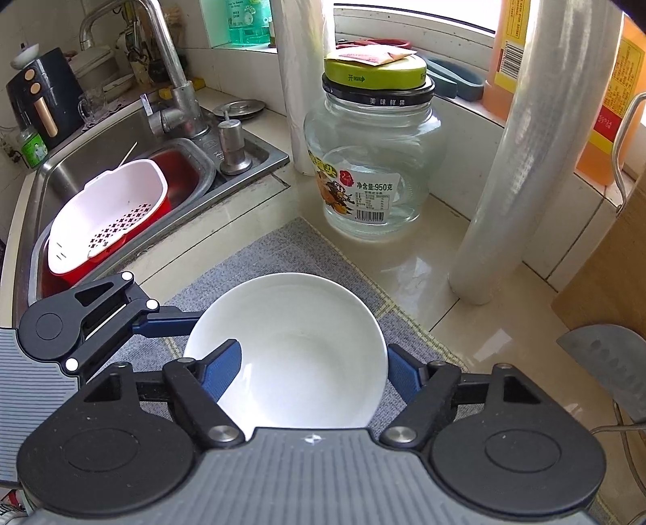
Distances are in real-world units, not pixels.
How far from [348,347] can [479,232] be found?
4.59 inches

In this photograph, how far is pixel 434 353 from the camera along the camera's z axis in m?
0.193

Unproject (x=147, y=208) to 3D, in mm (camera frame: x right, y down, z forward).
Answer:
(-252, -103, 401)

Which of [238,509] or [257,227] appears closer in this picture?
[238,509]

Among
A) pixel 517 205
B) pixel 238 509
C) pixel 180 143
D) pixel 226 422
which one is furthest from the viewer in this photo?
pixel 180 143

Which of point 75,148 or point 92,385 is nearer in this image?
point 92,385

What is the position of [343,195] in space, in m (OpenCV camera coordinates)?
(0.024, -0.062, 0.225)

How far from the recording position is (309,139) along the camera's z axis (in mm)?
216

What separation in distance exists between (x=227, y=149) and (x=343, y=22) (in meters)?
0.275

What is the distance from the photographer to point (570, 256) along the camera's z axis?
18.4 centimetres

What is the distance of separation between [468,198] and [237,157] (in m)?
0.265

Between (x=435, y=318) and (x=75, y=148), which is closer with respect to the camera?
(x=435, y=318)

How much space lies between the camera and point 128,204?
1.346 ft

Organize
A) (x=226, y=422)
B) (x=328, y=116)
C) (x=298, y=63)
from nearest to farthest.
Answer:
(x=226, y=422)
(x=328, y=116)
(x=298, y=63)

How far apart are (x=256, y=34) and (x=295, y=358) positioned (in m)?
0.510

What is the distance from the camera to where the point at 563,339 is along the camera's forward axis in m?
0.141

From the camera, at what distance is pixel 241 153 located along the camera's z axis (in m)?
0.338

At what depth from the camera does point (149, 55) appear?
578 millimetres

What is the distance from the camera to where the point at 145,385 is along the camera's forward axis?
79mm

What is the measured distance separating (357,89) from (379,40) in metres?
0.239

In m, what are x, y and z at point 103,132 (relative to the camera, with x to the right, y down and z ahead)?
(-0.555, -0.381, 0.586)

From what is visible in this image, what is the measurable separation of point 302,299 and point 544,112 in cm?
16.0

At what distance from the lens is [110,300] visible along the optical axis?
5.78 inches
